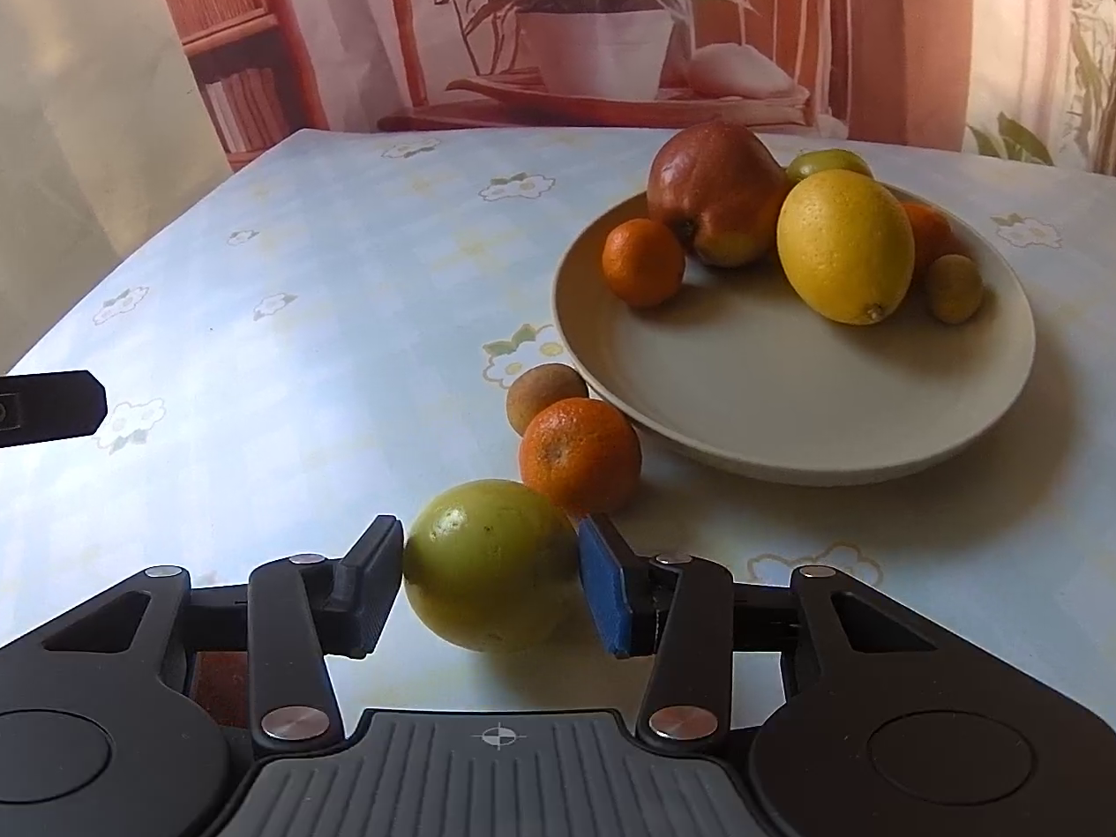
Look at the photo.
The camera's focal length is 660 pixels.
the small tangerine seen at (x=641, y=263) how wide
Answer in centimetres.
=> 3.5 centimetres.
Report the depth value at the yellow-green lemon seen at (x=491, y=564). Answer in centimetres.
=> 12.9 centimetres.
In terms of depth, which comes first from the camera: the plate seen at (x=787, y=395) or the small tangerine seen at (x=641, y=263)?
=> The plate.
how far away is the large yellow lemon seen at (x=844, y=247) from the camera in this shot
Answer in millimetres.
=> 208 millimetres.
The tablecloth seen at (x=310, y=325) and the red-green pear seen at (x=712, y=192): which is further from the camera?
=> The tablecloth.
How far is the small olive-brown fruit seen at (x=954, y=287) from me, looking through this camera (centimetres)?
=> 21.3 centimetres.
